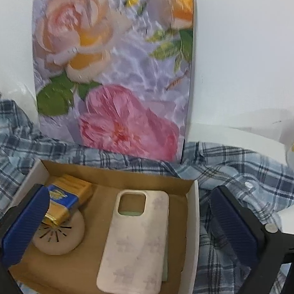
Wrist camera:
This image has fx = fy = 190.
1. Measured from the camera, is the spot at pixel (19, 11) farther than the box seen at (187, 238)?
Yep.
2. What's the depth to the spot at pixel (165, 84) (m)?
0.263
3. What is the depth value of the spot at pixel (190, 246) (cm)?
20.2
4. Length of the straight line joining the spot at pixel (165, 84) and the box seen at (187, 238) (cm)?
20.9
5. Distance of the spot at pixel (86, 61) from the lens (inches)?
10.9
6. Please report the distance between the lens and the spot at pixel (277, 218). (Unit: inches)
7.7
